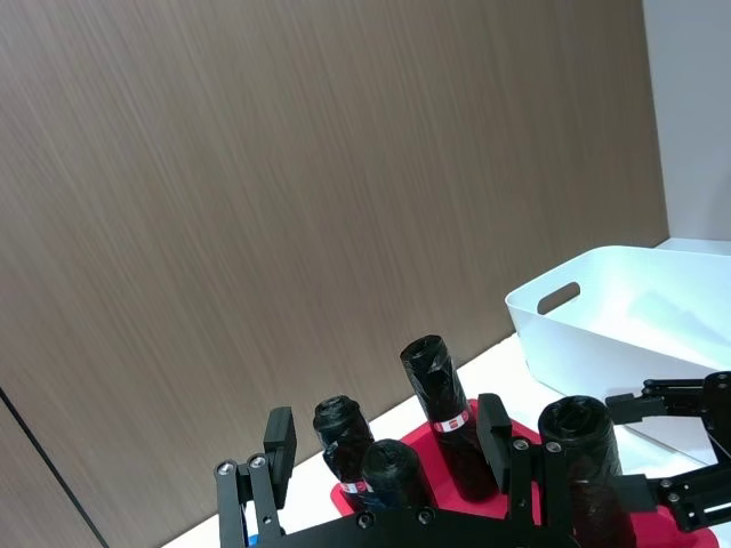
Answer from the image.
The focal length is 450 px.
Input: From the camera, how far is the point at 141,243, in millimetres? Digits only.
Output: 466
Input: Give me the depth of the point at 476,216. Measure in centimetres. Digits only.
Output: 65
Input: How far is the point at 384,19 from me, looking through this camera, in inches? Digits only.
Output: 21
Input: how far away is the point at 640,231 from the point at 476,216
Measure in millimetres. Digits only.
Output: 369
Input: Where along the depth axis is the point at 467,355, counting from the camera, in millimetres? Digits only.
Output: 673
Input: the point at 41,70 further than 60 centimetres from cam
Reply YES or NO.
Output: NO
